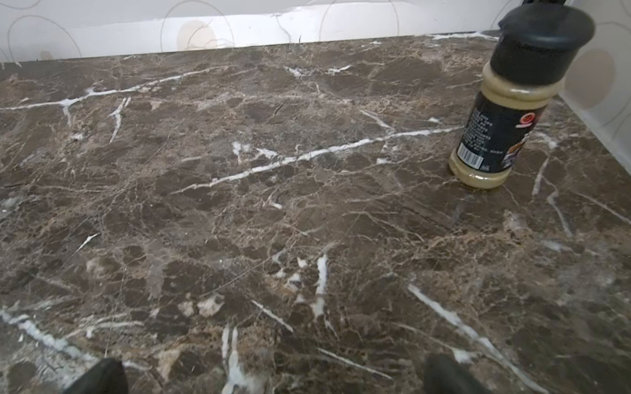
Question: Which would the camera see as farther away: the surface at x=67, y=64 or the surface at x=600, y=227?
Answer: surface at x=67, y=64

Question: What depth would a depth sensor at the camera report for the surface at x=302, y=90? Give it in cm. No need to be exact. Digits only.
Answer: 33

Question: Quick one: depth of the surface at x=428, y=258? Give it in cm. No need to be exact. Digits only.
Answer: 22

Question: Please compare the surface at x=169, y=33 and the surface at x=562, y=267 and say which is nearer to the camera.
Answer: surface at x=562, y=267

